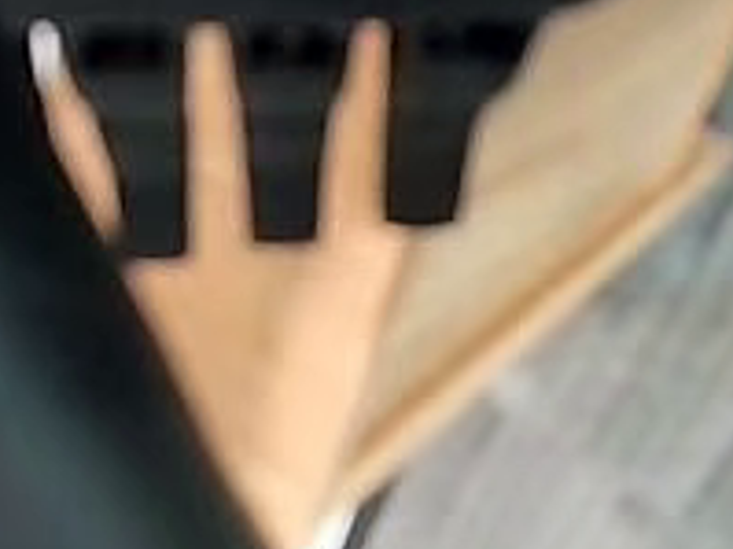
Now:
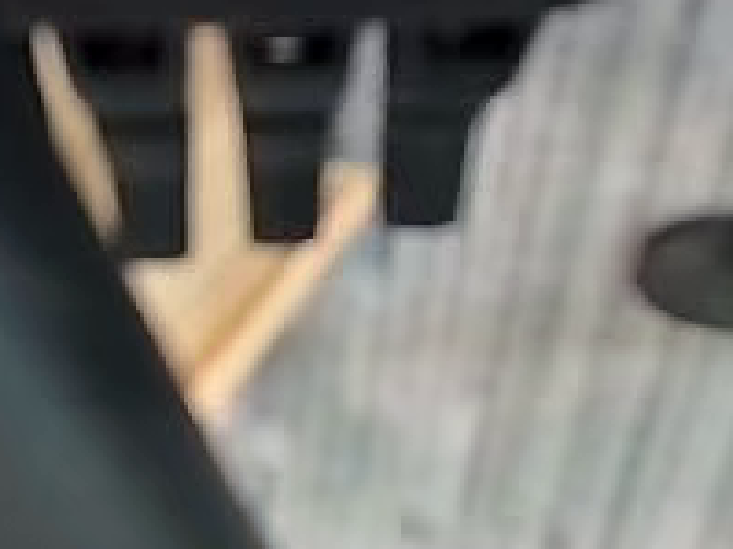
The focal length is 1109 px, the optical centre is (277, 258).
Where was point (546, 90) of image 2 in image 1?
out of view
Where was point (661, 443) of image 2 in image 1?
out of view
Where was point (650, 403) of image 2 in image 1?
out of view
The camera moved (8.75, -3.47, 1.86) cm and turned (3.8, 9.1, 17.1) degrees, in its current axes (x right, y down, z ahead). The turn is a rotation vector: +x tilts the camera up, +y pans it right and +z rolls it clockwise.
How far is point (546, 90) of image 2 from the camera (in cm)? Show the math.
Same point in image 1: out of view, so can't triangulate
Estimated depth: about 68.5 cm
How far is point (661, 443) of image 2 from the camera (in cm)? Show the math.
Same point in image 1: out of view, so can't triangulate
Estimated depth: about 77.2 cm
